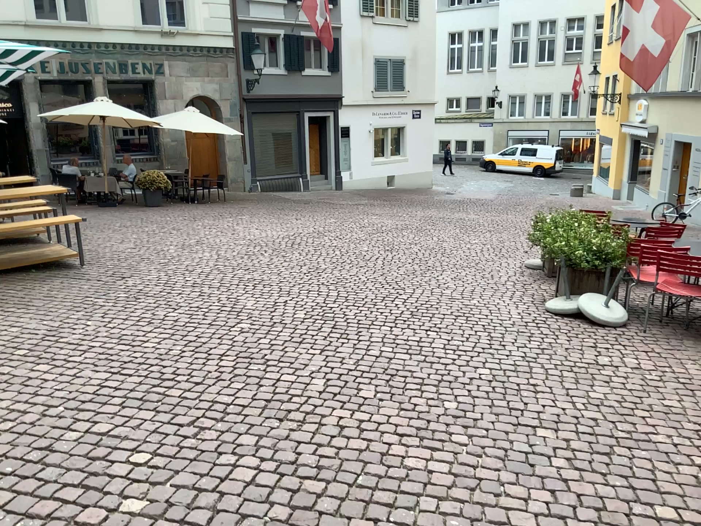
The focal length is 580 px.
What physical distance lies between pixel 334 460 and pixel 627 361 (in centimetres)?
283

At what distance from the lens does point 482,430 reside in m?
3.32

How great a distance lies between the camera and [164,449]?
2955 mm

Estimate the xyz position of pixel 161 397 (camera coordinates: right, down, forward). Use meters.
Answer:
(-1.13, 0.83, 3.61)

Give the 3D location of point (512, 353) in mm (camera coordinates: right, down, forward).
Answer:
(1354, 729, 4711)

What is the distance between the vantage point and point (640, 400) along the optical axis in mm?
3848

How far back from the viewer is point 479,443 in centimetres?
314

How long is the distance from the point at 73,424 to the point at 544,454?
2541mm

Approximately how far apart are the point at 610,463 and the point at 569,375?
4.27ft

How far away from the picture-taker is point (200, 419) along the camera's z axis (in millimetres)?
3330

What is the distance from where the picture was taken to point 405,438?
10.5 feet

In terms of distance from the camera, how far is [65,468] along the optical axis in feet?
9.00

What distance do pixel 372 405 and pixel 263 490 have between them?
3.77ft

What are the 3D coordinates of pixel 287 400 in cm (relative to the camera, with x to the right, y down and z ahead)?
(-36, 86, 366)

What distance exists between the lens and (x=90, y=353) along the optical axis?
14.4 feet

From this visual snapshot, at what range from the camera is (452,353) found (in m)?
4.68
